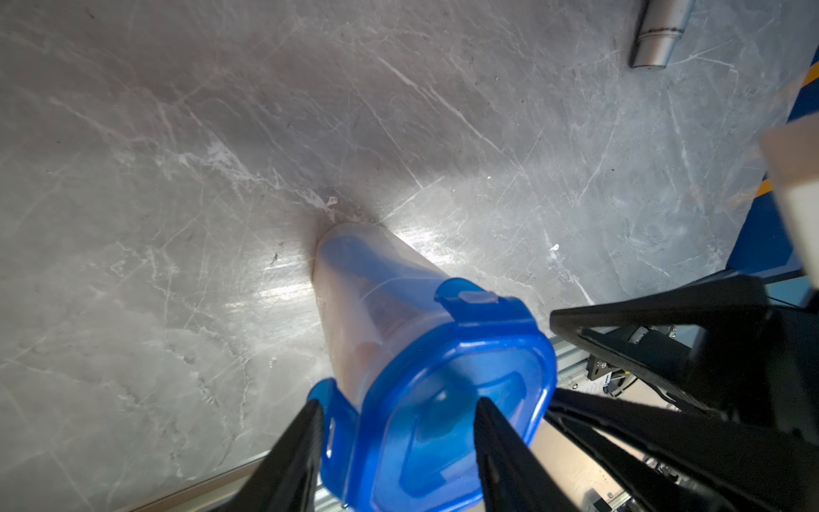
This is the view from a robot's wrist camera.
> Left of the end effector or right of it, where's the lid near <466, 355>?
That's right.
